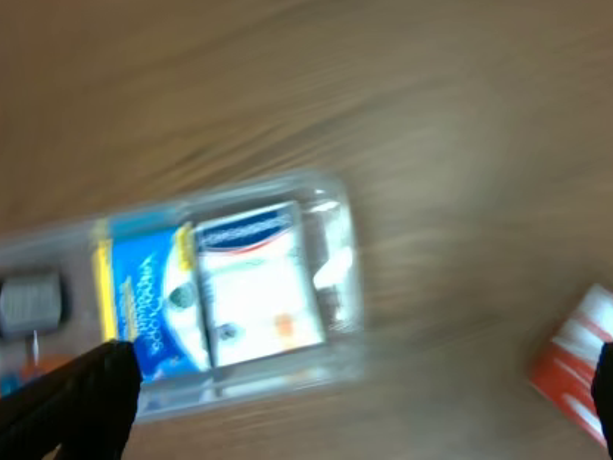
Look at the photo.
1. Which side edge of the frame is the red box at 604,320 closest to: left or right?
right
2. To shove the red box at 604,320 toward the middle of the image, which side of it do you press on, right or left?
right
